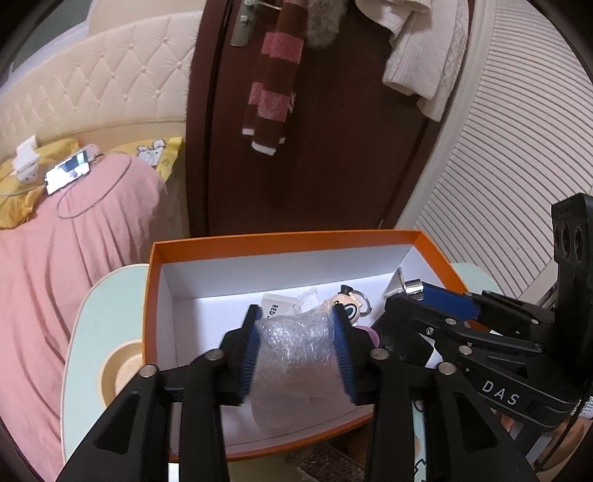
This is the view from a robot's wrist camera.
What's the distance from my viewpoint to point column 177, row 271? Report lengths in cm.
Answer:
14.8 cm.
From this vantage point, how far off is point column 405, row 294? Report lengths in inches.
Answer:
5.6 in.
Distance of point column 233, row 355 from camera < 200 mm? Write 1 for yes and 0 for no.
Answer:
1
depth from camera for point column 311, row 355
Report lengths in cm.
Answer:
10.1 cm.
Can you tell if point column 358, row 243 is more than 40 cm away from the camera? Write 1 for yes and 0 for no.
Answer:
0
